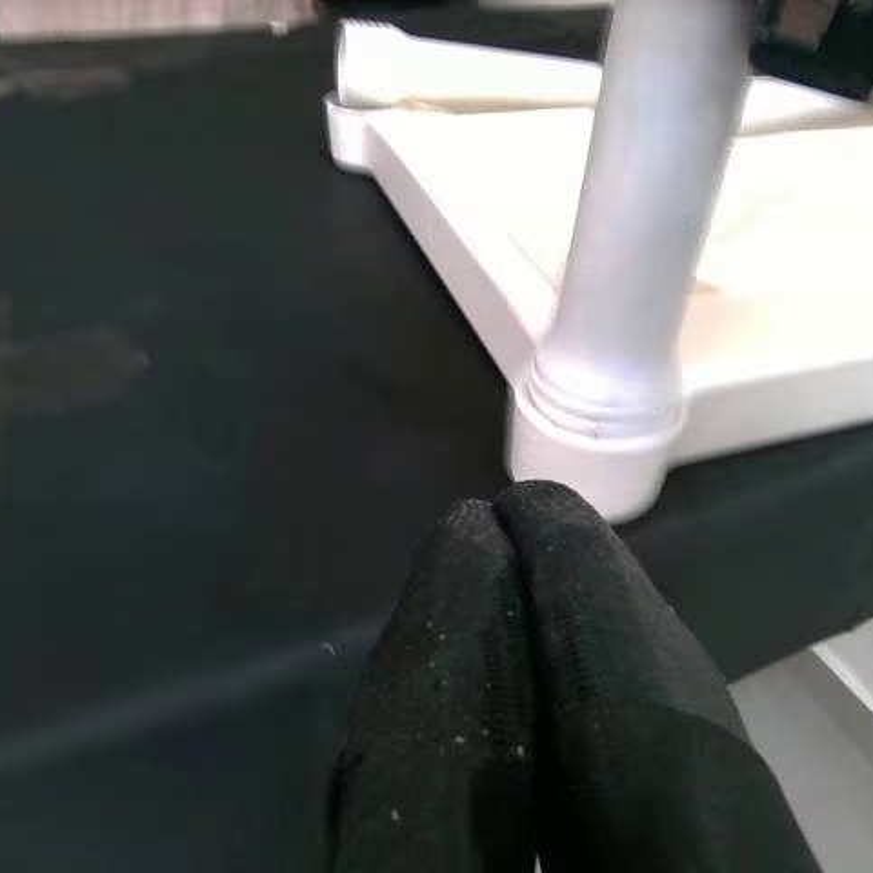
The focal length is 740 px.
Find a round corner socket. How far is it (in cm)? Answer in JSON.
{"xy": [617, 473], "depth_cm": 22.8}
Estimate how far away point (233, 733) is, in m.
0.210
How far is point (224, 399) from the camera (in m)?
0.304
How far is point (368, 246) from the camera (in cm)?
40.0
